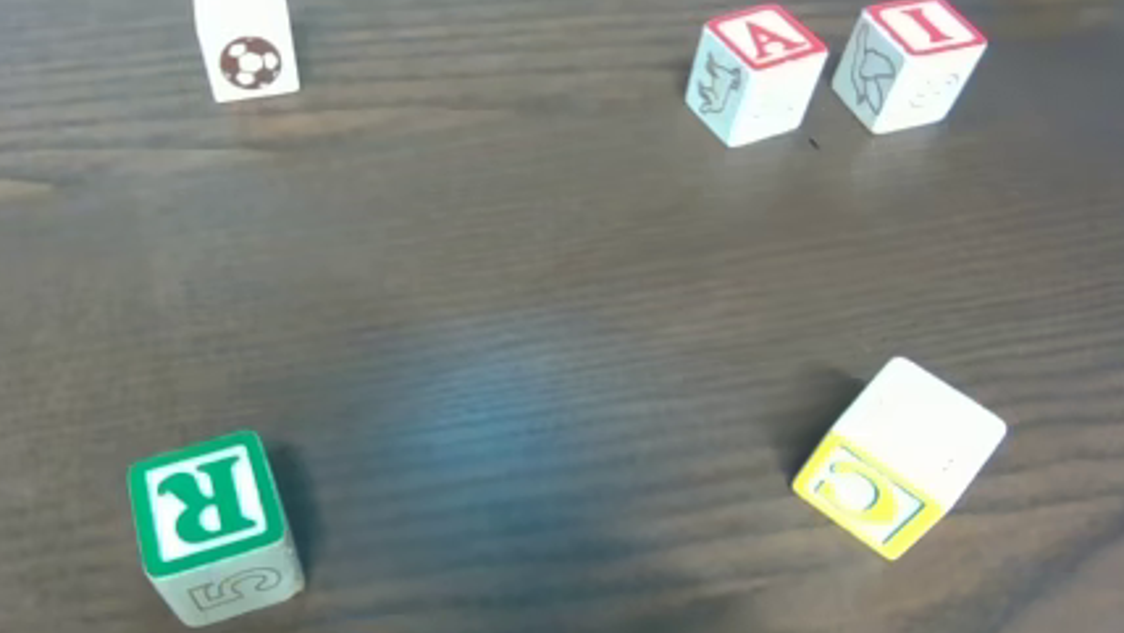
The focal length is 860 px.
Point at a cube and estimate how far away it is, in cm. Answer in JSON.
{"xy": [917, 45], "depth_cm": 27.1}
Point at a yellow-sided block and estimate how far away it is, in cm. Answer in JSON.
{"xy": [854, 489], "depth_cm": 20.1}
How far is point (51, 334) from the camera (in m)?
0.248
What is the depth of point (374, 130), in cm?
29.6
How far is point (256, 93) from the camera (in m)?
0.304
